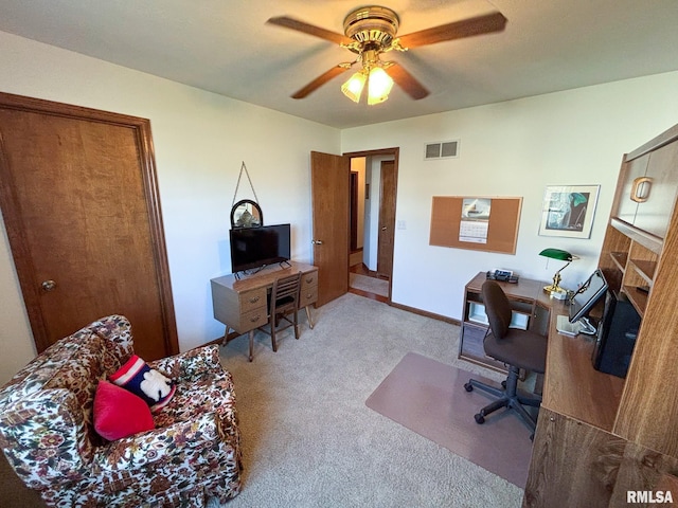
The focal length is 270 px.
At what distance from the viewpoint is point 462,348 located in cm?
267

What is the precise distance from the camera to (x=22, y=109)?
65.8 inches

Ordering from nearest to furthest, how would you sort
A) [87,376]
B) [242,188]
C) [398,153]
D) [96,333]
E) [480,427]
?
1. [87,376]
2. [96,333]
3. [480,427]
4. [242,188]
5. [398,153]

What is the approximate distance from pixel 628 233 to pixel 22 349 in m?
3.58

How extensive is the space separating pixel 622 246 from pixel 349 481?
7.88ft

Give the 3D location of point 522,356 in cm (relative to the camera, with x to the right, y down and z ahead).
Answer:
(120, 67, 178)

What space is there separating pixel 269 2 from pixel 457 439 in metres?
2.70

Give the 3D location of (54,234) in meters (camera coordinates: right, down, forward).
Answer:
(-1.94, -0.13, 1.86)

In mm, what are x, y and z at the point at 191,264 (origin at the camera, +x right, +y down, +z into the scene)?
(-1401, 95, 2582)

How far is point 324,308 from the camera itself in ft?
12.5

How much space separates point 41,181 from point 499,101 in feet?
12.4

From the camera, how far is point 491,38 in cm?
155

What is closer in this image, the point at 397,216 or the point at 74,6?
the point at 74,6

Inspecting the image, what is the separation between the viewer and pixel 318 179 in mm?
3535

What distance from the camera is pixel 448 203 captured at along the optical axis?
3.16 meters

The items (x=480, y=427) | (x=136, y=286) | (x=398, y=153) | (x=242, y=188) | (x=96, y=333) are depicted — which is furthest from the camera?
(x=398, y=153)

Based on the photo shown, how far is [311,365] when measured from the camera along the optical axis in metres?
2.56

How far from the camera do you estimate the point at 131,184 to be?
216 centimetres

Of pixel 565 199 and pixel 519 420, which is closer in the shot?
pixel 519 420

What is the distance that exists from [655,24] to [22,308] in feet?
13.2

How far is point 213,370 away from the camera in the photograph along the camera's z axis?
1.76 m

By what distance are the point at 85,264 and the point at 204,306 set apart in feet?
3.31

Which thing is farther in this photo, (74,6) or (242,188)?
(242,188)
